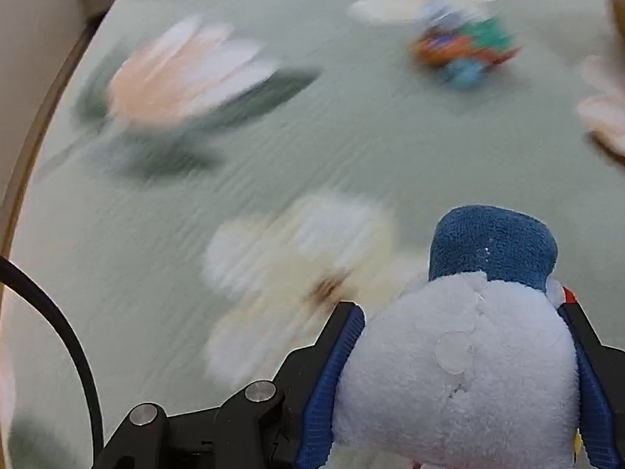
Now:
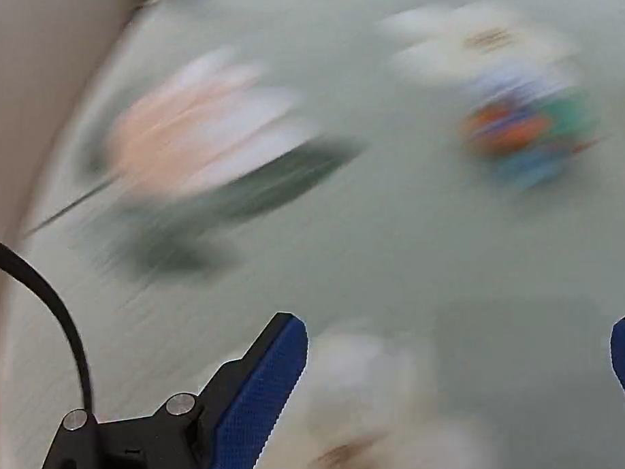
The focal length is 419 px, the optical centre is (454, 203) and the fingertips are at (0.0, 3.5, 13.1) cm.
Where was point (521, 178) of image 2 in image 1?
[460, 83]
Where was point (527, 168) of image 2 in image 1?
[464, 71]
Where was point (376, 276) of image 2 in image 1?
[342, 157]
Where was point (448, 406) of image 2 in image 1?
[411, 243]
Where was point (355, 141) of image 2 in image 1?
[318, 68]
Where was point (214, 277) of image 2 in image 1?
[205, 174]
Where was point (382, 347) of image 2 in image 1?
[350, 206]
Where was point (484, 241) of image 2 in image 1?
[432, 127]
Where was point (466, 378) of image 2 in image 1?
[424, 224]
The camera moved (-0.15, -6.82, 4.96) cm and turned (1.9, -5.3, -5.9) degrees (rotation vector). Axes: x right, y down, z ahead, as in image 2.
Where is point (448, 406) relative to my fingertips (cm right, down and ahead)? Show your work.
Match in image 1: (411, 243)
Lens distortion: too large to triangulate
Depth ≈ 18.6 cm
Right of the camera ≈ -0.3 cm
Down from the camera ≈ 9.8 cm
Offset = (right, down, depth) - fingertips = (-0.3, 9.8, 18.6) - (0.0, 3.5, 13.1) = (-0.3, 6.3, 5.5) cm
Between the fingers? no
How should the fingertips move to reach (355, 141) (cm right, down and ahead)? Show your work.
Match in image 1: (318, 68)
Lens distortion: too large to triangulate
Depth ≈ 28.7 cm
Right of the camera ≈ -7.0 cm
Down from the camera ≈ -4.4 cm
Offset = (right, down, depth) - fingertips = (-7.0, -4.4, 28.7) - (0.0, 3.5, 13.1) = (-7.0, -7.9, 15.6) cm
Between the fingers? no
